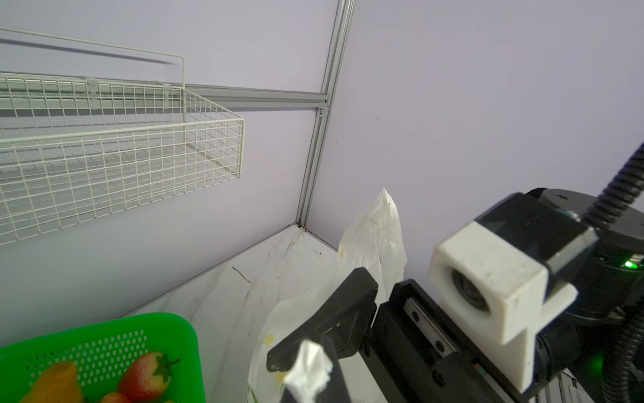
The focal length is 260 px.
Which one is closer up, point (139,66) or point (527,255)?
Answer: Point (527,255)
Guess how far point (274,2) is from the lens. [centimetres] Roughly is fine.
Answer: 51 cm
What's the range from the camera to point (36,339)? [centimetres] Roughly is fine.
Answer: 34 cm
How far away from the viewer does point (344,172) sit? [centimetres] Roughly is fine.
Answer: 82 cm
what is distance of point (594,390) to the camera
[centimetres] Roughly is fine.
Answer: 18 cm
What's the distance from my viewpoint to point (163,104)? [centimetres] Roughly is fine.
Answer: 40 cm
